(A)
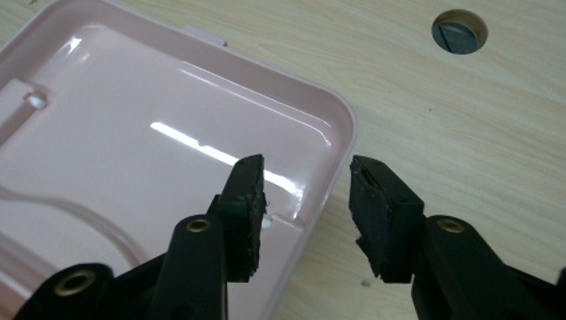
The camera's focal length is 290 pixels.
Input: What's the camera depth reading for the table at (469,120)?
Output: 250 mm.
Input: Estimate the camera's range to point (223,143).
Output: 177 mm.
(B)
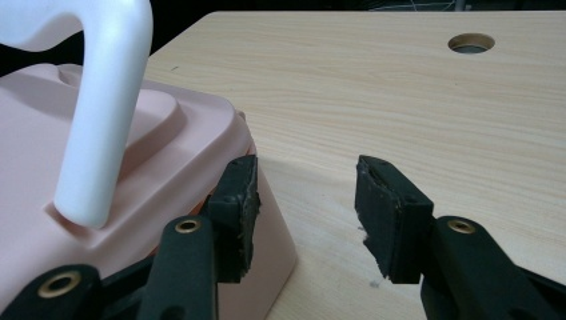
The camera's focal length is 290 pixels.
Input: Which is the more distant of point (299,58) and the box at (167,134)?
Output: Point (299,58).
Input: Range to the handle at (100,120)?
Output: 88 mm.
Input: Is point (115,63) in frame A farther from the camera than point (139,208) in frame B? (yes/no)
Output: Yes.
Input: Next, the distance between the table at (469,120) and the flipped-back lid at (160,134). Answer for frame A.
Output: 248 mm.
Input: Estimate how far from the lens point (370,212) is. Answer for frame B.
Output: 88 mm.
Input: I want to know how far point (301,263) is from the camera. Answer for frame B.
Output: 229 mm.
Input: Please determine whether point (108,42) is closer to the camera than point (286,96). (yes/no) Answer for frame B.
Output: Yes.
